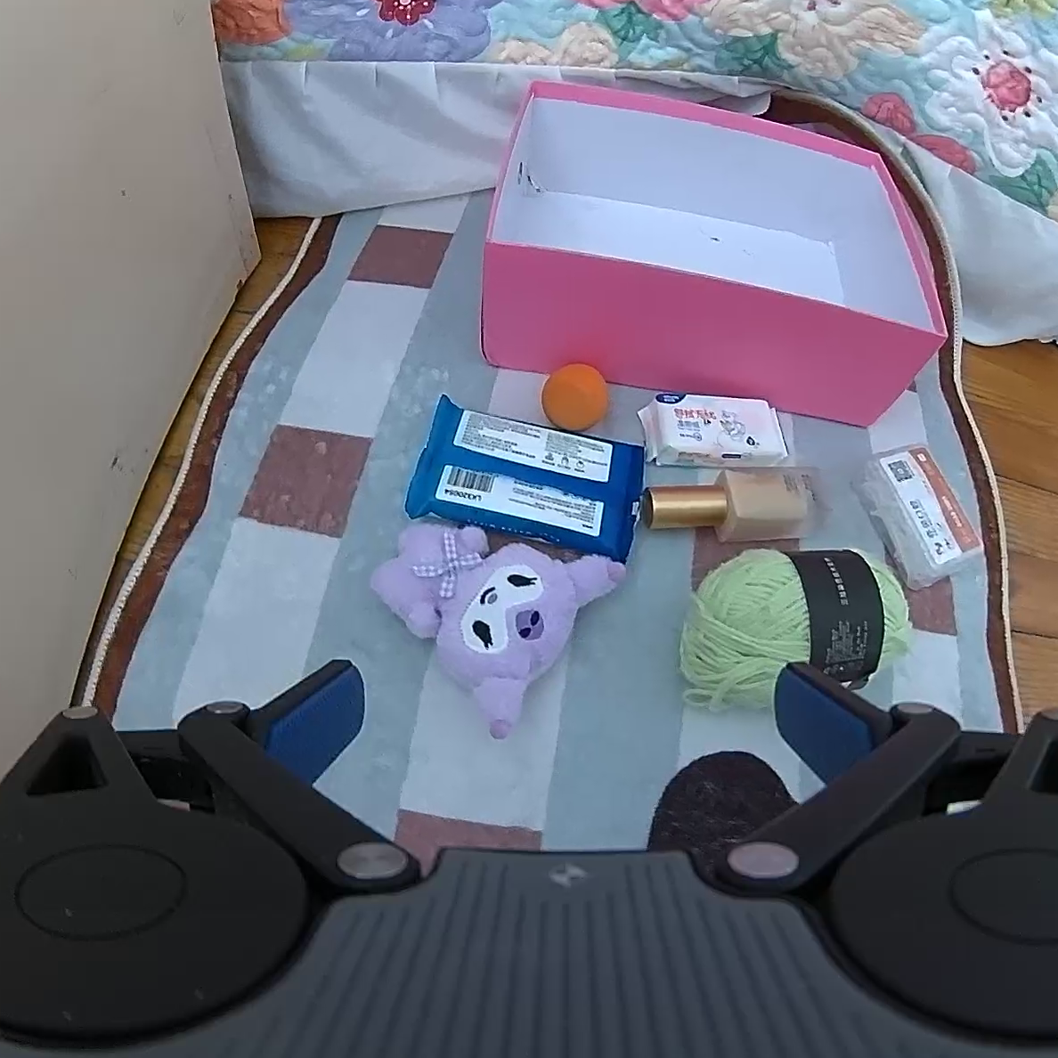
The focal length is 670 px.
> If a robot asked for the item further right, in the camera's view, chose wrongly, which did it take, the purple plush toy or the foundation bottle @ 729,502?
the purple plush toy
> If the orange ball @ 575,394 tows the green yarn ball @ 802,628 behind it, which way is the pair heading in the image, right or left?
left
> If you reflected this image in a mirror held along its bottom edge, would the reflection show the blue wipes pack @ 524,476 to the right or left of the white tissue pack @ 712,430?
left
